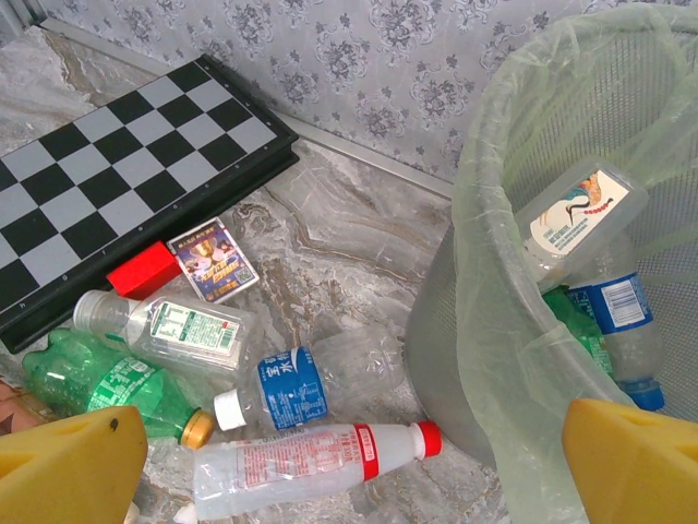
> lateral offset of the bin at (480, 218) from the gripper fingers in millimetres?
53 mm to the right
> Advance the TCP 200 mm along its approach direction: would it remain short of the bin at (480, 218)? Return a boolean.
false
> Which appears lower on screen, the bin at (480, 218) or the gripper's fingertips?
the gripper's fingertips
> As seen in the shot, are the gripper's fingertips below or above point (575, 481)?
above
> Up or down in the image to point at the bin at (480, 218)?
up
